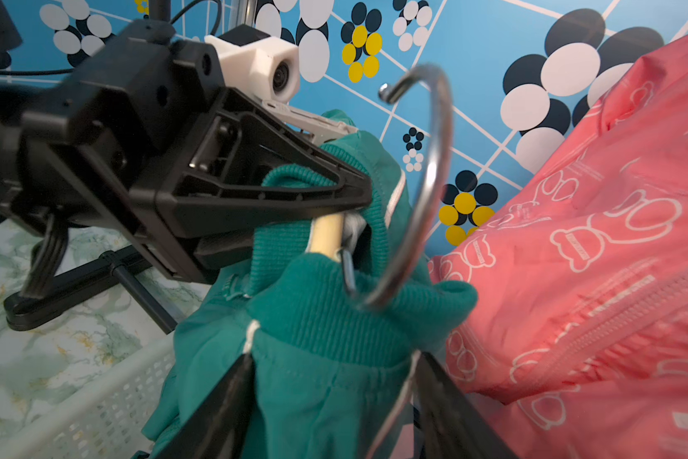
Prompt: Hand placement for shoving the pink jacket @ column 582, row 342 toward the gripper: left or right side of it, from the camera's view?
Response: Right

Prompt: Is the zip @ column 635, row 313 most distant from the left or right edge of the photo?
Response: Left

